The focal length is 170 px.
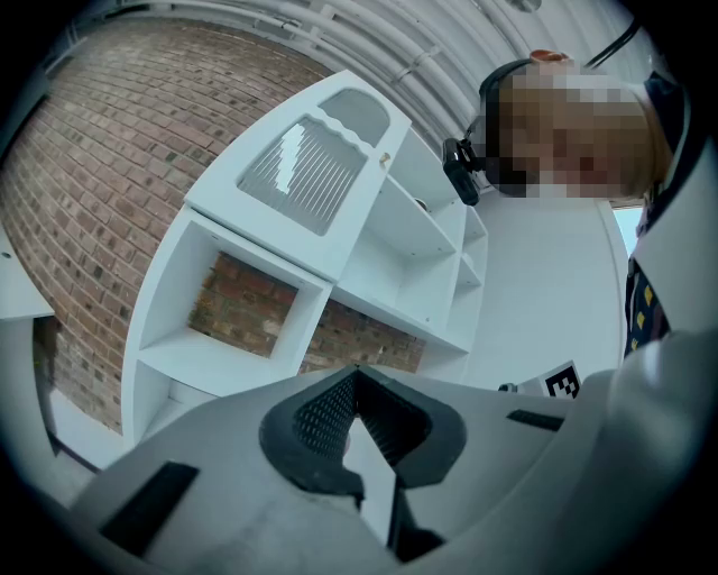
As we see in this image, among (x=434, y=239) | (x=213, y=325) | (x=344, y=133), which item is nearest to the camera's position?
(x=344, y=133)

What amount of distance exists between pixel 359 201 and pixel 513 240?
121.9 cm

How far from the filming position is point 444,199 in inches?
28.60

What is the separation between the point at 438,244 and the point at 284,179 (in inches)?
21.47

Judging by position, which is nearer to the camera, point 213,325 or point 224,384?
point 224,384

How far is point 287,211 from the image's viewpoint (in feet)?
0.887

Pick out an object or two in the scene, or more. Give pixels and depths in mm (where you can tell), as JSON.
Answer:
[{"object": "brick wall", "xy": [100, 169]}, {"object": "shelf", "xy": [337, 202], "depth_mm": 318}]

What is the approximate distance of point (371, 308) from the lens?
1.451 feet

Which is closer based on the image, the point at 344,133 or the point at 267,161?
the point at 267,161

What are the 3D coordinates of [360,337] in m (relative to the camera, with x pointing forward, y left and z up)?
(0.737, -0.006, -0.236)

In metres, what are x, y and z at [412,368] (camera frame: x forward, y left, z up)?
(0.936, -0.319, -0.508)

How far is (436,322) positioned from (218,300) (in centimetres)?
72.8

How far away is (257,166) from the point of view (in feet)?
0.787

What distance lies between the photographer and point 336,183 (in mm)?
319

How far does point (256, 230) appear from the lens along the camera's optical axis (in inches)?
9.35

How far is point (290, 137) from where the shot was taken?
267mm

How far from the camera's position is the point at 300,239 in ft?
0.902

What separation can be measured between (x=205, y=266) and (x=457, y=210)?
94.6 centimetres
